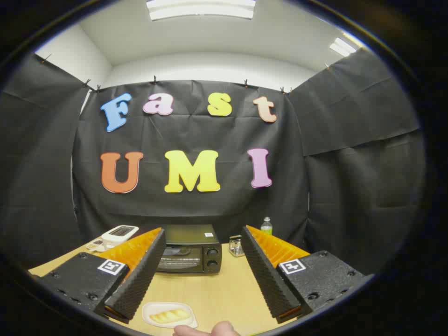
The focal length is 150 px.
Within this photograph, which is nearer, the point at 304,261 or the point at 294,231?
the point at 304,261

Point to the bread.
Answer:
(169, 316)

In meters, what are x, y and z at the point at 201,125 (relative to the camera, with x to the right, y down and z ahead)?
(-0.154, -0.358, 1.065)

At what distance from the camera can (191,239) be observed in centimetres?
47.9

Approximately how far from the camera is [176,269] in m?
0.418

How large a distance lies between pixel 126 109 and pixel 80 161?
0.585 metres

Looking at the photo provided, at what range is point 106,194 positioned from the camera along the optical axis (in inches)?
29.84

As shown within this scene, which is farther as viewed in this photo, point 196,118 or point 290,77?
point 290,77

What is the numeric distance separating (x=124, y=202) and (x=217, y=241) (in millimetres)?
680

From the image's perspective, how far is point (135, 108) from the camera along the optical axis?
3.192ft

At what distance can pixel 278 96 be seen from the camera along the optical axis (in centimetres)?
126.0

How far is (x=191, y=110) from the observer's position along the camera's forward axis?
107.8cm

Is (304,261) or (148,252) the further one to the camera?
(148,252)

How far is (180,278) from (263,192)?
31.22 inches

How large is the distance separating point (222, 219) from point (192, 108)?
943mm

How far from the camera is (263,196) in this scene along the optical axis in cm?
101.6

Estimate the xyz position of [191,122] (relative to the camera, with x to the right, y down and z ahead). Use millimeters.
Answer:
(-232, -384, 1052)

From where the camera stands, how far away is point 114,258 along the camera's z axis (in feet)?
0.211
